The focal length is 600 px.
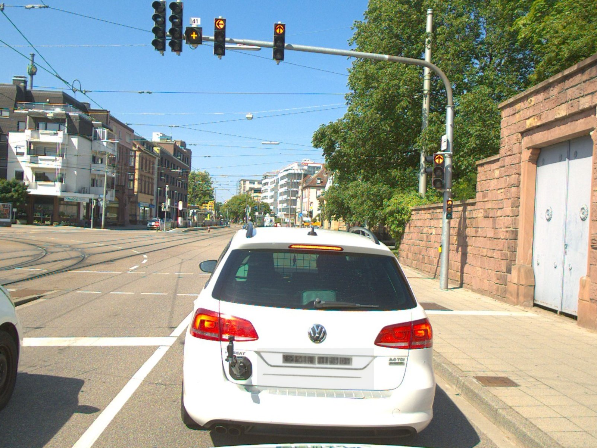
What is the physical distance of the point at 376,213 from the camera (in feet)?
125

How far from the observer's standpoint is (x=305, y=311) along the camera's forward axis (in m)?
3.59

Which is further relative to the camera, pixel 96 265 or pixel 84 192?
pixel 84 192

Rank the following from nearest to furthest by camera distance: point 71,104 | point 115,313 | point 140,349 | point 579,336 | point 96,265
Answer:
point 140,349, point 579,336, point 115,313, point 96,265, point 71,104

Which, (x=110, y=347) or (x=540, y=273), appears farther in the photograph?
(x=540, y=273)

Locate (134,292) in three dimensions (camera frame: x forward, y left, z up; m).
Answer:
(12.23, 3.35, -1.33)

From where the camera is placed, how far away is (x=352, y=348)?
3568mm

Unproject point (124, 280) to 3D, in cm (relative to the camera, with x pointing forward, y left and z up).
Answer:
(1449, 420, -129)

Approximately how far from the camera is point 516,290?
1171cm

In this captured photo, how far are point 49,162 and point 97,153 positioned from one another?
32.9 feet

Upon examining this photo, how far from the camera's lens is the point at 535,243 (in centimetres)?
1167

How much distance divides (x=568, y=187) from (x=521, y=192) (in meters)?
1.40

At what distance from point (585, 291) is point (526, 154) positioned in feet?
11.2

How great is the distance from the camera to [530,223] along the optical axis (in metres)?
11.6

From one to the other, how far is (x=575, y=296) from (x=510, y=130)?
3.79 meters

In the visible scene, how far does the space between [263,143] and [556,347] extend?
5173 centimetres

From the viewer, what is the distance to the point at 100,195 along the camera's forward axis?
74901 millimetres

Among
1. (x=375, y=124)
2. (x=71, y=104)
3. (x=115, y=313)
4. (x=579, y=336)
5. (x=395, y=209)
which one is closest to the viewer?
(x=579, y=336)

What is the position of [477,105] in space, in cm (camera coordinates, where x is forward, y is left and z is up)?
(1960, -580, 366)

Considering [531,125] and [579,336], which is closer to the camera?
[579,336]

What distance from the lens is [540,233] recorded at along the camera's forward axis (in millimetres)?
11451

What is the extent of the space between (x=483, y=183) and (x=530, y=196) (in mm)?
2380

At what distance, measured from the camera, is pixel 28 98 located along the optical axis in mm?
72149
